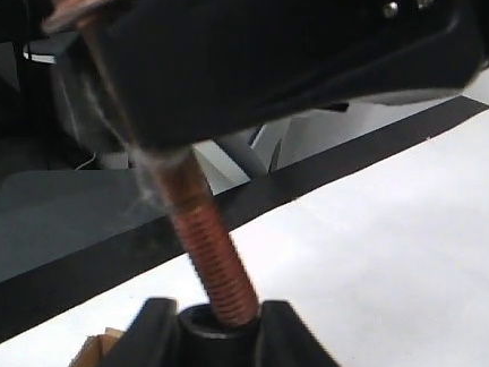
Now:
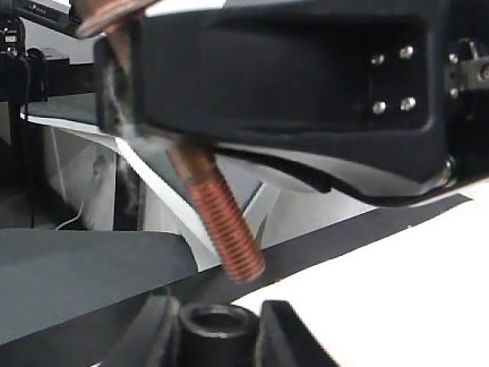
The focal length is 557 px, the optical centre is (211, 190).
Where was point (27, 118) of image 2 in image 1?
[31, 57]
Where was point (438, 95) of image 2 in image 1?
moved
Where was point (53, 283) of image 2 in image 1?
[72, 222]
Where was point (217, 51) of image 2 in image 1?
moved
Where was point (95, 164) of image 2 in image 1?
hidden
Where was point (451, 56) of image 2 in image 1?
out of view
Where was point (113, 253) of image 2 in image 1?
[130, 189]
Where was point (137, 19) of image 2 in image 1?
moved
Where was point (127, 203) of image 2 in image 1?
hidden
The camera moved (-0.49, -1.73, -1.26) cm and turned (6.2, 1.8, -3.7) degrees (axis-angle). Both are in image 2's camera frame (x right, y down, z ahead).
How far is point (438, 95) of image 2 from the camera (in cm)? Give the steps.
Match in image 1: it moved, so can't triangulate
Depth by eye ≈ 12.2 cm
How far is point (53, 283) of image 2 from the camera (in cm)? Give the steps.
Match in image 1: (72, 222)
Lens distortion: small
With the camera's turn undone = (72, 222) rotated by (-6.2, -1.8, 3.7) degrees = (48, 274)
Parallax in y = 274 - 283 = -9 px, too small to triangulate
Depth by eye ≈ 91.6 cm
